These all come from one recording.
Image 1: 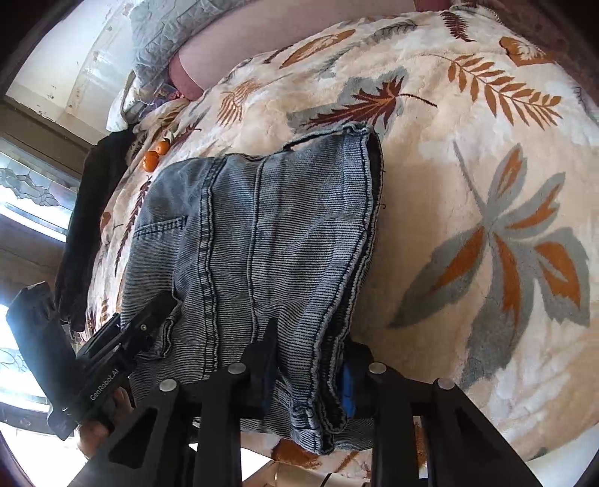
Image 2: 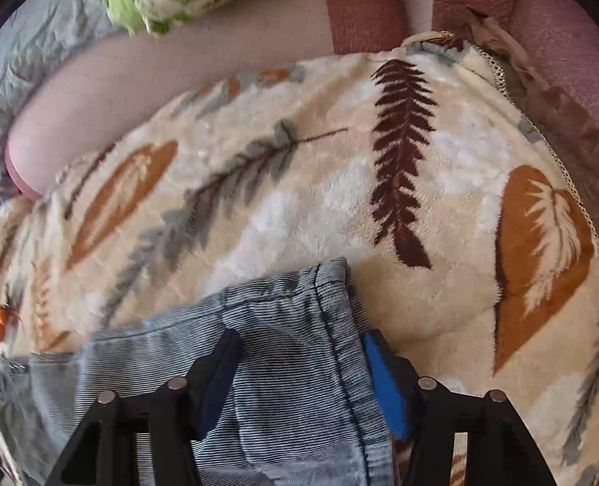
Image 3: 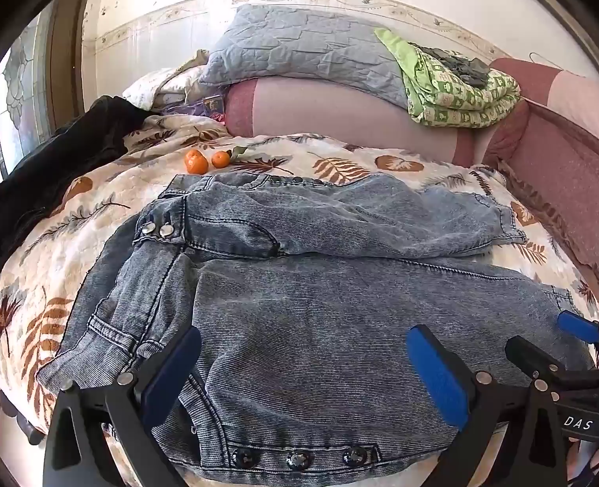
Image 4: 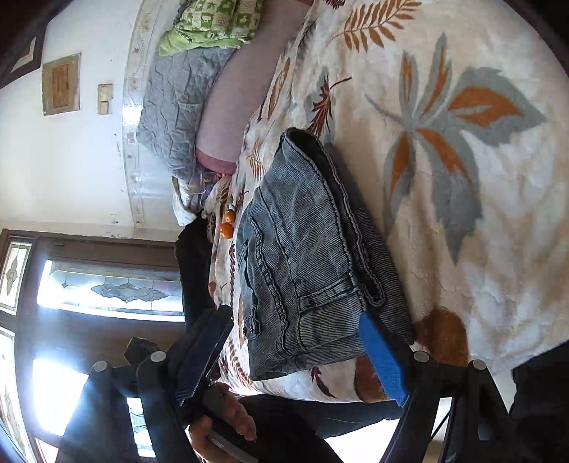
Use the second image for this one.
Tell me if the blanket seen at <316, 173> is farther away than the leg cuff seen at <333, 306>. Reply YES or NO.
YES
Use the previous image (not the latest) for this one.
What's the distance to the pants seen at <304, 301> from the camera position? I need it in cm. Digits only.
17
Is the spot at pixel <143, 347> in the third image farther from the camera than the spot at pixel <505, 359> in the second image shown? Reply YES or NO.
YES
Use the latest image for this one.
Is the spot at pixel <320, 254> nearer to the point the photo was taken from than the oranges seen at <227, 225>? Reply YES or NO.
YES
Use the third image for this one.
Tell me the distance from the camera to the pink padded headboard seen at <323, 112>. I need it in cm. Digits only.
59
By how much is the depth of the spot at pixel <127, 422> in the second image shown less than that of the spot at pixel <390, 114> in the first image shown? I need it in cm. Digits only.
11
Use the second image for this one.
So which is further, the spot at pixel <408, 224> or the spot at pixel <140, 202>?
spot at pixel <140, 202>
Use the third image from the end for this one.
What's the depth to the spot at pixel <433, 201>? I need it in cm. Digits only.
14
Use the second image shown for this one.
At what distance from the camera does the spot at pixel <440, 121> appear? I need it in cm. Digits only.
16
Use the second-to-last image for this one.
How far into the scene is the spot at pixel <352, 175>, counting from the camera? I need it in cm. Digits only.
40
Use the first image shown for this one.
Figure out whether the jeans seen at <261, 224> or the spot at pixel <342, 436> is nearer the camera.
spot at pixel <342, 436>
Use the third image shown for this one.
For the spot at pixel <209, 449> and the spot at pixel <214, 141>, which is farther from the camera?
spot at pixel <214, 141>
